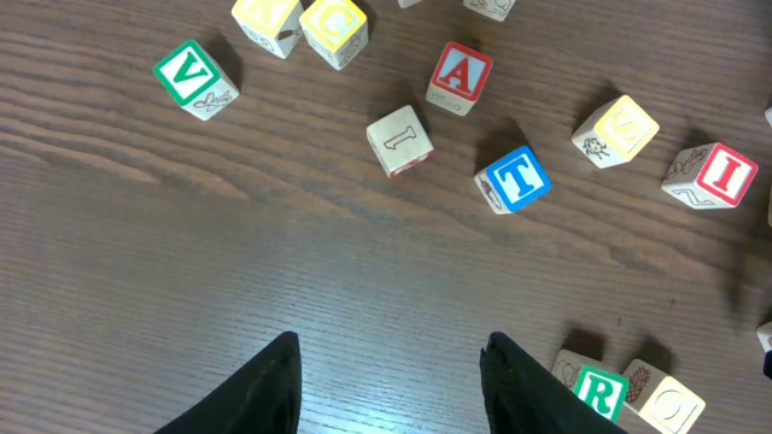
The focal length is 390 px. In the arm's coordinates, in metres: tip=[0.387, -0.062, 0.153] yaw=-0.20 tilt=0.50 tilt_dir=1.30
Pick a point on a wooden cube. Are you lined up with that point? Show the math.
Wooden cube: at (398, 138)
Going straight down, the gripper lands at: (377, 280)
Gap right in the image ≈ 0.011 m
Gap up in the image ≈ 0.085 m
Image right, in the arm's axes = (cos(yaw), sin(yaw)) = (cos(-0.20), sin(-0.20)) = (0.980, -0.199)
Image up, in the arm's axes = (-sin(yaw), cos(yaw)) = (0.199, 0.980)
Move = gap right × image right + gap up × image up = 0.011 × (0.980, -0.199) + 0.085 × (0.199, 0.980) = (0.028, 0.081) m
Goal = tip + move = (0.387, -0.062) + (0.028, 0.081) = (0.415, 0.019) m
Distance to move = √(0.028² + 0.081²) = 0.086 m
Lined up (within 0.02 m)? 0.086 ≥ 0.02, so no
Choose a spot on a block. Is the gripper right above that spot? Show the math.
Block: at (197, 83)
Going straight down, the gripper lands at: (377, 280)
Gap right in the image ≈ -0.105 m
Gap up in the image ≈ 0.115 m
Image right, in the arm's axes = (cos(yaw), sin(yaw)) = (cos(-0.20), sin(-0.20)) = (0.980, -0.199)
Image up, in the arm's axes = (-sin(yaw), cos(yaw)) = (0.199, 0.980)
Move = gap right × image right + gap up × image up = -0.105 × (0.980, -0.199) + 0.115 × (0.199, 0.980) = (-0.080, 0.134) m
Goal = tip + move = (0.387, -0.062) + (-0.080, 0.134) = (0.307, 0.072) m
Distance to move = √((-0.080)² + 0.134²) = 0.156 m
Lined up (within 0.02 m)? 0.156 ≥ 0.02, so no
